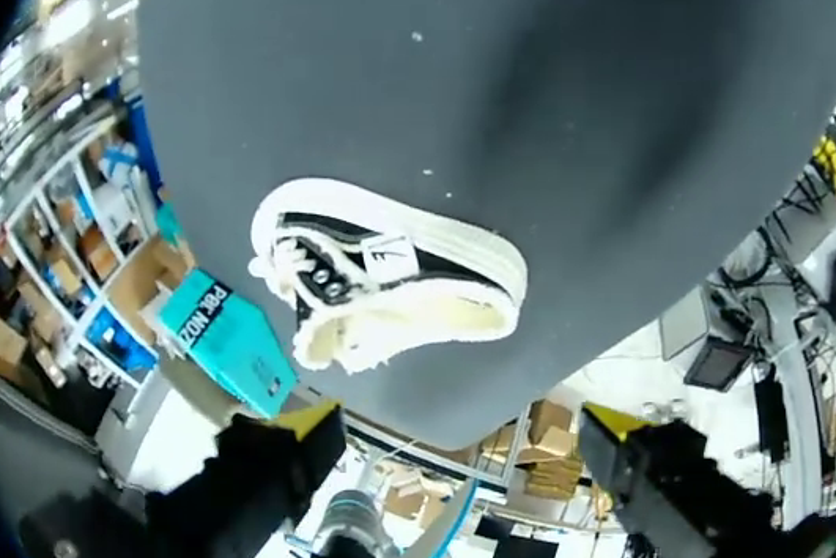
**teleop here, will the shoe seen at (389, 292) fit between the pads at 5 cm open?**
No.

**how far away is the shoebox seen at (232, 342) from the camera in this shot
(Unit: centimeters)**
48.9 cm.

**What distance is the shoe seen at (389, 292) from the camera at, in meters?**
0.206 m.

